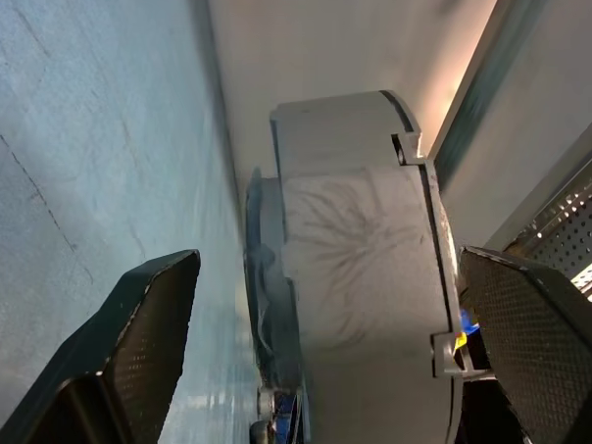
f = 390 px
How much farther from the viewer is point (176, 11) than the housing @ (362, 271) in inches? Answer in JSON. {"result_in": 11.8}
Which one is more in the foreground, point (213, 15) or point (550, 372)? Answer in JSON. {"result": "point (550, 372)"}
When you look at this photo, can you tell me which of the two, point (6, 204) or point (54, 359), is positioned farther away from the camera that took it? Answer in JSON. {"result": "point (6, 204)"}
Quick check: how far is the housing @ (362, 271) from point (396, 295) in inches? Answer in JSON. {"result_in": 0.4}
